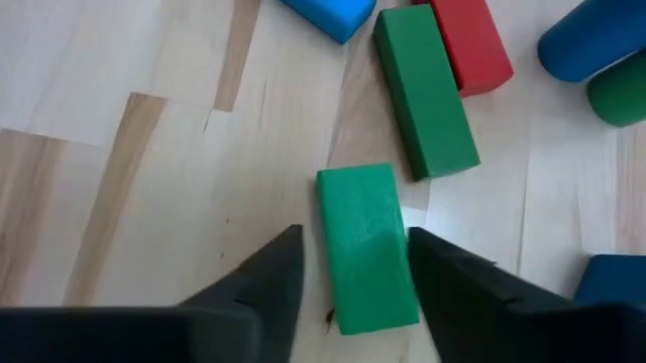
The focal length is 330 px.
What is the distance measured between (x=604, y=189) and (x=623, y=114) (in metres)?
0.035

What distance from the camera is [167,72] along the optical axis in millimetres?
139

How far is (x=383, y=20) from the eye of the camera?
0.452 ft

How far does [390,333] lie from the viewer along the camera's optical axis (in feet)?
0.420

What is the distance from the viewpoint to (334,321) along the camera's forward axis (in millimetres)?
127

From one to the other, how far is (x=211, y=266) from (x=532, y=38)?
0.593 ft

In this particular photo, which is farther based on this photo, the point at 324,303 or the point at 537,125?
the point at 537,125

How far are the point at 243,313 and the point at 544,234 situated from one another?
13.7 centimetres

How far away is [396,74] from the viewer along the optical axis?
0.136 meters

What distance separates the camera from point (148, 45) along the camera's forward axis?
141 mm

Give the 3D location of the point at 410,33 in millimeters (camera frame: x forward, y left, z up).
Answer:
(137, -33, 63)

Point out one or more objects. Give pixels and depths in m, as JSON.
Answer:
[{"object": "longer green bar", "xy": [424, 92], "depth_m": 0.133}, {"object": "short green block", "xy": [365, 247], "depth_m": 0.121}, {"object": "red bar", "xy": [469, 41], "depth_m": 0.138}]

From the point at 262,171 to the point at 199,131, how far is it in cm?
3.2

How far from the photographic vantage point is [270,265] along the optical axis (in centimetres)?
7.5

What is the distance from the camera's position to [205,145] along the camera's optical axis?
0.444 feet

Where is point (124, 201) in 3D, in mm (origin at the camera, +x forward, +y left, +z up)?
(129, 82, -7)
